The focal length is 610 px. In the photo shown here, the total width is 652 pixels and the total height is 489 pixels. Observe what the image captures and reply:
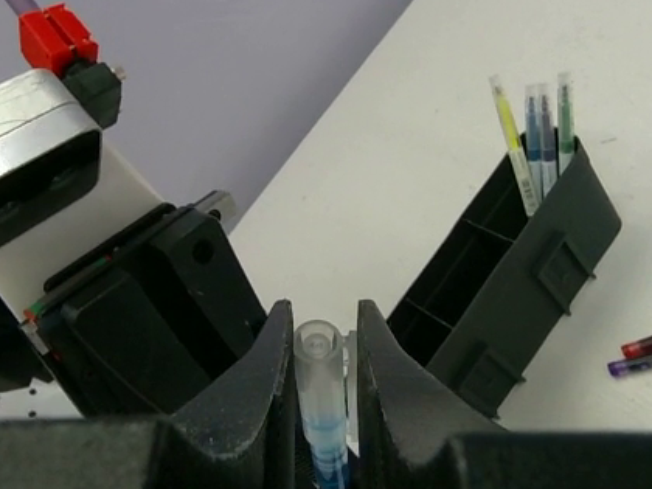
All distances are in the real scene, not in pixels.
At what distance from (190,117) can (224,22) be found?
0.119 metres

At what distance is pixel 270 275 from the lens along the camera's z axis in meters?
0.688

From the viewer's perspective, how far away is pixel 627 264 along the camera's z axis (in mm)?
439

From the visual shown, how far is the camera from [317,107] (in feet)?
2.721

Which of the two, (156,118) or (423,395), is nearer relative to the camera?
(423,395)

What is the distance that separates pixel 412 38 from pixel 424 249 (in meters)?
0.322

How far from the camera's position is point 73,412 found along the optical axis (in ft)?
1.561

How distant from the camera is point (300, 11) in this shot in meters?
0.765

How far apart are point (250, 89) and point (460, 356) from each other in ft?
1.625

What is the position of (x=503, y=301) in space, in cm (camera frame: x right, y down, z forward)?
(11.7, 3.8, 40.1)

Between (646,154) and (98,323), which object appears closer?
(98,323)

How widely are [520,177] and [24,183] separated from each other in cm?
34.3

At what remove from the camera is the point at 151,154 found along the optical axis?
73.2cm

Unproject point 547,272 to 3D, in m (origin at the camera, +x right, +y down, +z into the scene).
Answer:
(0.151, 0.019, 0.415)

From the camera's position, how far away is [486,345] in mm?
407

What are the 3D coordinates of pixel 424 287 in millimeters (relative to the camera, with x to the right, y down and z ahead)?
(69, 30, 428)

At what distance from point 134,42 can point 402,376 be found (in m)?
0.667

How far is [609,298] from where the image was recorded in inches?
17.09

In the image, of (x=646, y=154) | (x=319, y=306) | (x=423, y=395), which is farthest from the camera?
(x=319, y=306)

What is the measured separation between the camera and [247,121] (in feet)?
2.571

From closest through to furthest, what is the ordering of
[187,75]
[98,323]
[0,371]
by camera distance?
1. [98,323]
2. [0,371]
3. [187,75]

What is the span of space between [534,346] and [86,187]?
0.357 meters

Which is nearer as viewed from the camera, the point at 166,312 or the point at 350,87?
the point at 166,312
